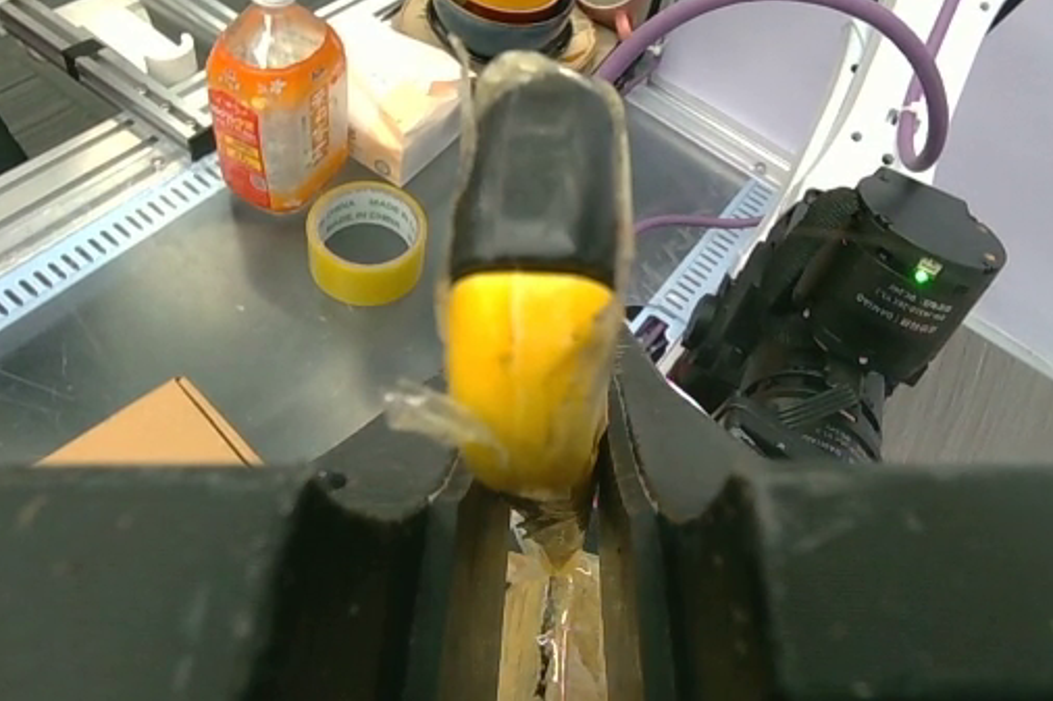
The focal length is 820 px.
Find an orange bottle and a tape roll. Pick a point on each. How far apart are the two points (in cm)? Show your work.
Orange bottle: at (277, 71), depth ≈ 56.0 cm
Tape roll: at (346, 206), depth ≈ 65.5 cm
Offset in the image plane ≈ 9.2 cm
Depth offset = 65.5 - 56.0 = 9.5 cm
Total distance = √(offset in the image plane² + depth offset²) = √(9.2² + 9.5²) = 13.2 cm
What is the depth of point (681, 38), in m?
0.839
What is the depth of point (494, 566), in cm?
9.3
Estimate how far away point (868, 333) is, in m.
0.286
